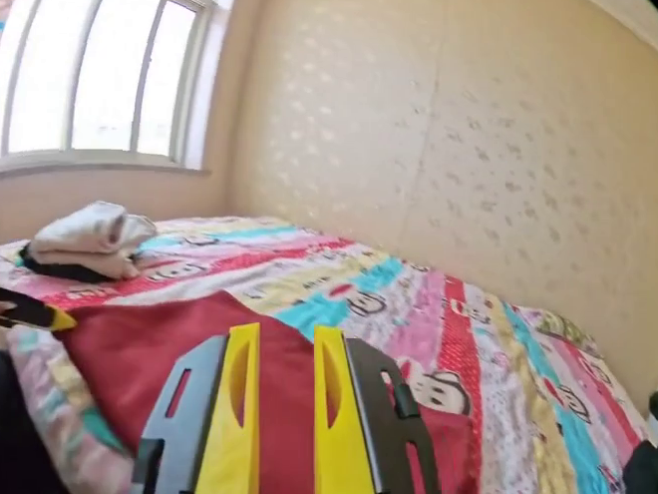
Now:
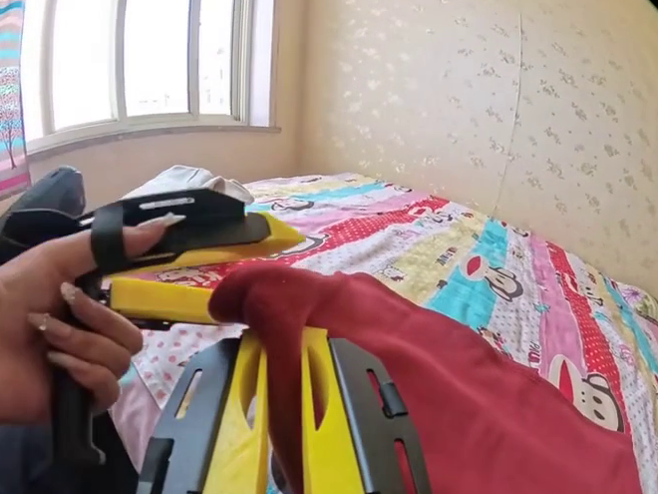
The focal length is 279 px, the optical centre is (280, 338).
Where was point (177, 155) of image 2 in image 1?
[111, 190]
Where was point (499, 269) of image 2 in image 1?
[368, 293]
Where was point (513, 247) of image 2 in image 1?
[402, 279]
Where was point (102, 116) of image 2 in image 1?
[51, 145]
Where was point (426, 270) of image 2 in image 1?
[288, 292]
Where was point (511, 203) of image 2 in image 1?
[412, 242]
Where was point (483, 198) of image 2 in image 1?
[386, 239]
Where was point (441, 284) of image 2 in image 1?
[296, 303]
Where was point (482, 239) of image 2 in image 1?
[369, 272]
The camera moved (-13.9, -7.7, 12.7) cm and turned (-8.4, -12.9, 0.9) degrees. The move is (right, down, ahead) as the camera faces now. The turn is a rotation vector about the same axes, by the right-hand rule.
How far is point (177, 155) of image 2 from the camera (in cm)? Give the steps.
In image 1: (111, 190)
Lens distortion: too large to triangulate
Estimated depth ≈ 122.2 cm
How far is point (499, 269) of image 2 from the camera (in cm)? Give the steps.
In image 1: (368, 293)
Lens distortion: too large to triangulate
Estimated depth ≈ 61.1 cm
